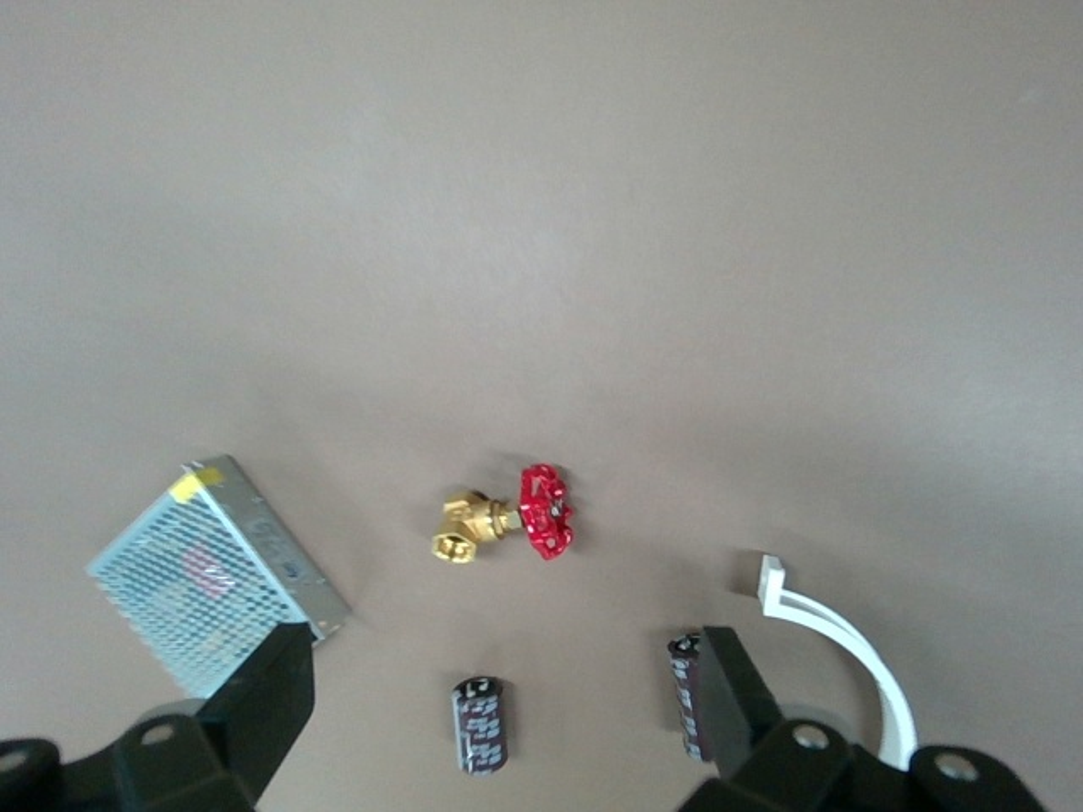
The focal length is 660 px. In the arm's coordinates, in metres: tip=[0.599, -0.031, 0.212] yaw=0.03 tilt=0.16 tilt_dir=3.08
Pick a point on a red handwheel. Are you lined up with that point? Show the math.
Red handwheel: at (545, 511)
Where the gripper would land: (589, 492)
Gap right in the image ≈ -0.018 m
Gap up in the image ≈ -0.001 m
Image right, in the arm's axes = (cos(yaw), sin(yaw)) = (cos(0.03), sin(0.03)) = (1.000, 0.030)
Image up, in the arm's axes = (-sin(yaw), cos(yaw)) = (-0.030, 1.000)
Move = gap right × image right + gap up × image up = -0.018 × (1.000, 0.030) + (-0.001) × (-0.030, 1.000) = (-0.018, -0.002) m
Goal = tip + move = (0.599, -0.031) + (-0.018, -0.002) = (0.581, -0.033) m
Distance to move = √((-0.018)² + (-0.002)²) = 0.018 m
Lined up (within 0.02 m)? 0.018 < 0.02, so yes
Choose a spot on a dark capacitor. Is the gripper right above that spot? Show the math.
Dark capacitor: at (479, 724)
Where the gripper would land: (589, 492)
Gap right in the image ≈ -0.063 m
Gap up in the image ≈ -0.132 m
Image right, in the arm's axes = (cos(yaw), sin(yaw)) = (cos(0.03), sin(0.03)) = (1.000, 0.030)
Image up, in the arm's axes = (-sin(yaw), cos(yaw)) = (-0.030, 1.000)
Move = gap right × image right + gap up × image up = -0.063 × (1.000, 0.030) + (-0.132) × (-0.030, 1.000) = (-0.059, -0.134) m
Goal = tip + move = (0.599, -0.031) + (-0.059, -0.134) = (0.540, -0.165) m
Distance to move = √((-0.059)² + (-0.134)²) = 0.146 m
Lined up (within 0.02 m)? 0.146 ≥ 0.02, so no
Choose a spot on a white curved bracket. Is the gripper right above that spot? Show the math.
White curved bracket: at (845, 636)
Where the gripper would land: (589, 492)
Gap right in the image ≈ 0.135 m
Gap up in the image ≈ -0.069 m
Image right, in the arm's axes = (cos(yaw), sin(yaw)) = (cos(0.03), sin(0.03)) = (1.000, 0.030)
Image up, in the arm's axes = (-sin(yaw), cos(yaw)) = (-0.030, 1.000)
Move = gap right × image right + gap up × image up = 0.135 × (1.000, 0.030) + (-0.069) × (-0.030, 1.000) = (0.137, -0.065) m
Goal = tip + move = (0.599, -0.031) + (0.137, -0.065) = (0.736, -0.096) m
Distance to move = √(0.137² + (-0.065)²) = 0.152 m
Lined up (within 0.02 m)? 0.152 ≥ 0.02, so no
